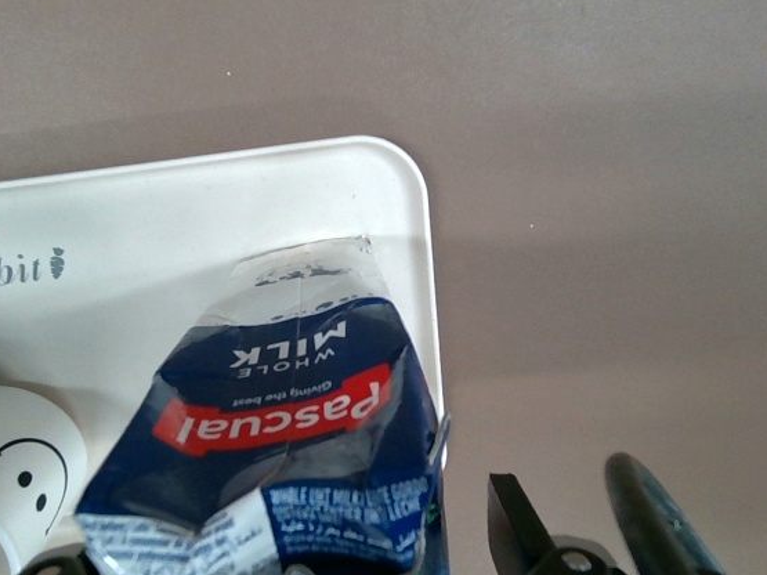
the cup at column 0, row 449 horizontal offset from tool tip: 16.2 centimetres to the left
forward distance from the gripper tips along the approach axis to the cup at column 0, row 449: 8.7 centimetres
